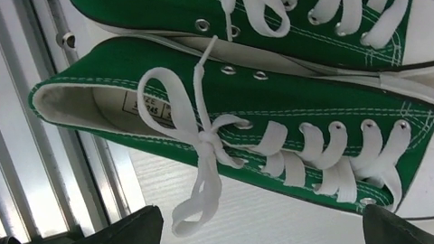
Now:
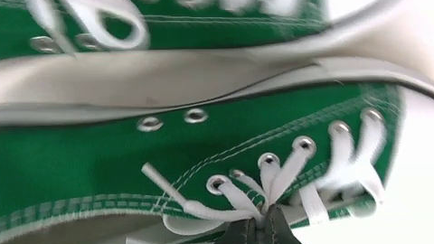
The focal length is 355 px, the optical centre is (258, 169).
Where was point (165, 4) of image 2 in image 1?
[299, 19]
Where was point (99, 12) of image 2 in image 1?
[266, 8]
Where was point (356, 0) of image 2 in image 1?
[430, 53]
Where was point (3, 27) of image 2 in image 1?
[190, 8]
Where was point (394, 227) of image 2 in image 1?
out of view
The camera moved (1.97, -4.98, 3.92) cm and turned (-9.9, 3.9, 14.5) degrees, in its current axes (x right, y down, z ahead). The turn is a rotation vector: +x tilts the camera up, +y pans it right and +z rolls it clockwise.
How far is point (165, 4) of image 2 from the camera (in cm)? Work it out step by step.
In image 1: (299, 19)
Lens distortion: small
With the camera's turn undone = (299, 19) rotated by (9.9, -3.9, -14.5) degrees = (227, -62)
Disparity in y = -62 - 4 = -66 px
Pixels from centre = -62 - 169 = -231 px
Depth = (focal length * move down - pixels from centre * move ahead) / disparity = (355 * (-4.98) - (-231) * 3.92) / (-66) = (-1767.9 - (-905.52)) / (-66) = -862.38 / (-66) = 13.1 cm
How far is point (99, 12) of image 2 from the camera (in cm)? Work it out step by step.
In image 1: (266, 8)
Lens distortion: small
With the camera's turn undone = (266, 8) rotated by (9.9, -3.9, -14.5) degrees = (188, -67)
Disparity in x = 188 - 99 = 89 px
Pixels from centre = 188 - 258 = -70 px
Depth = (focal length * move right - pixels from centre * move ahead) / disparity = (355 * 1.97 - (-70) * 3.92) / 89 = (699.35 - (-274.4)) / 89 = 973.75 / 89 = 10.9 cm
